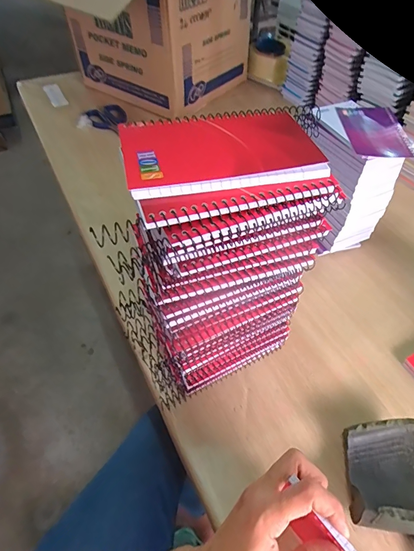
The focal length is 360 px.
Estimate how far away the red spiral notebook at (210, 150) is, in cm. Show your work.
Endpoints: (124, 172), (321, 151)
True size ≈ 13.5 cm
Size in pixels = √((321 − 124)² + (172 − 151)²) = 198 px
Distance = focal length × true size ÷ size in pixels = 360 × 13.5 ÷ 198 = 24.5 cm
